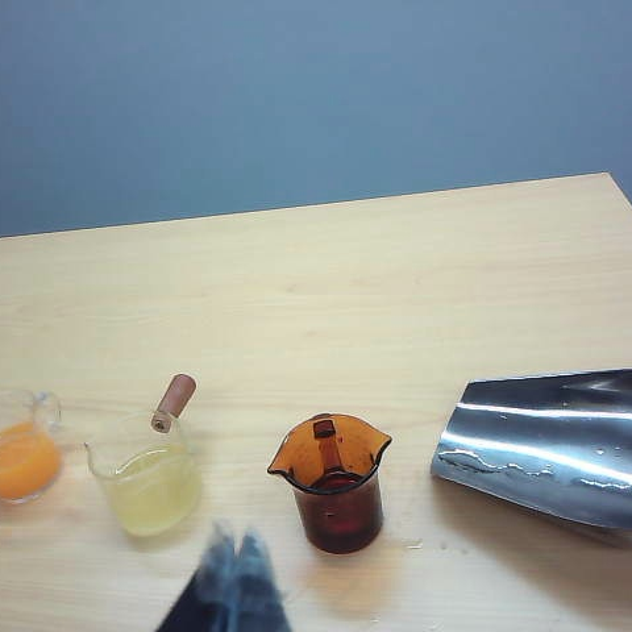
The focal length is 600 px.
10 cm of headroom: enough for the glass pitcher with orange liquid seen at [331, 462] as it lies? yes
